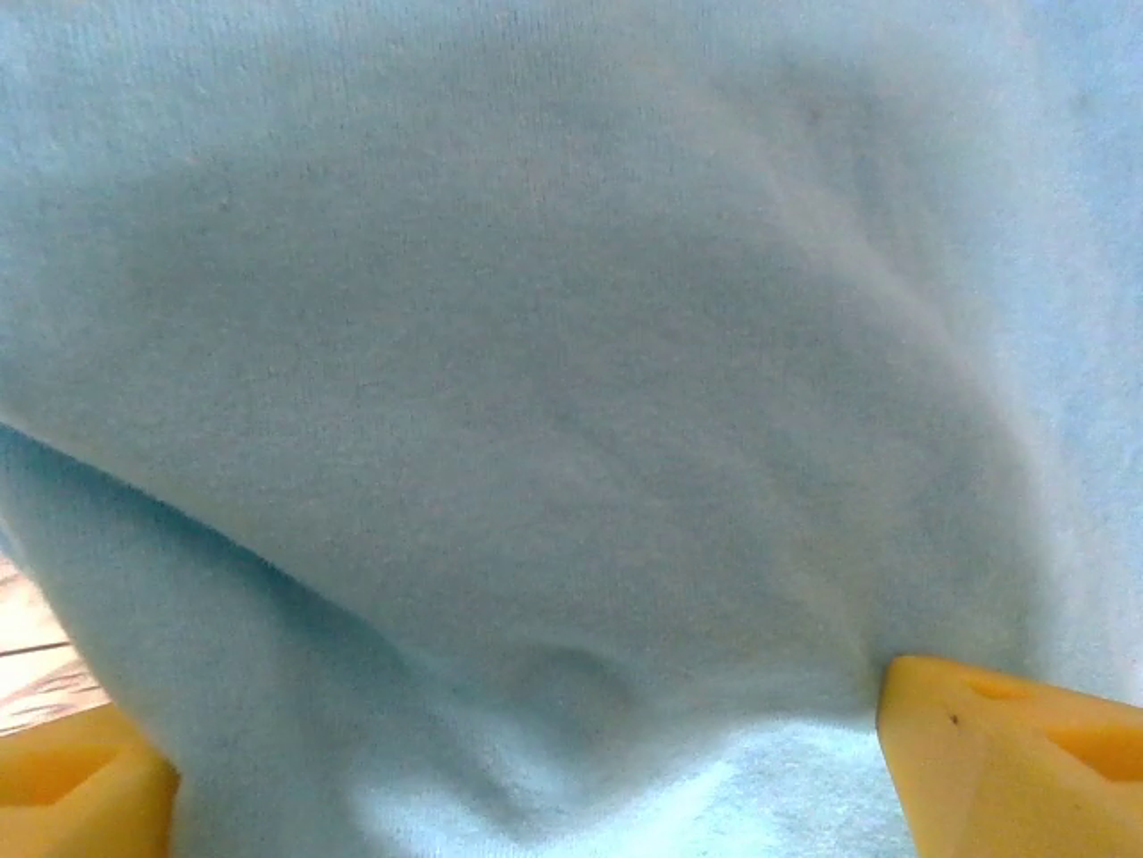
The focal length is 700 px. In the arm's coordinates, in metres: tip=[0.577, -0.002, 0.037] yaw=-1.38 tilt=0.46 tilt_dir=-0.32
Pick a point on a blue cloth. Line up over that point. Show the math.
Blue cloth: at (522, 392)
Spot straight below the gripper: (584, 691)
Gap right in the picture ≈ -0.009 m
Gap up in the picture ≈ 0.040 m
Picture right, in the arm's axes = (cos(yaw), sin(yaw)) = (cos(-1.38), sin(-1.38)) = (0.190, -0.982)
Picture up, in the arm's axes = (-sin(yaw), cos(yaw)) = (0.982, 0.190)
Move = gap right × picture right + gap up × picture up = -0.009 × (0.190, -0.982) + 0.040 × (0.982, 0.190) = (0.038, 0.016) m
Target = tip + move = (0.577, -0.002) + (0.038, 0.016) = (0.615, 0.014) m
Length of the move = √(0.038² + 0.016²) = 0.041 m
Already lined up (within 0.02 m)? 0.041 ≥ 0.02, so no
